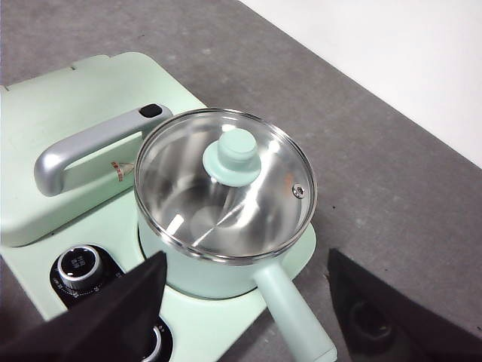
### I'm curious, which is larger in real life, the mint-green knob or the lid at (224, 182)?
the lid

### Vertical direction only, in the image: which way is the lid from the pot handle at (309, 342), up or down?
up

### If the lid stays put, which way does the pot handle go to reach it, right or left?
left

### To place the pot handle at the mint-green knob, which direction across the image would it travel, left or right?
left

### Toward the pot handle in the image: is the mint-green knob moved up or down?
down

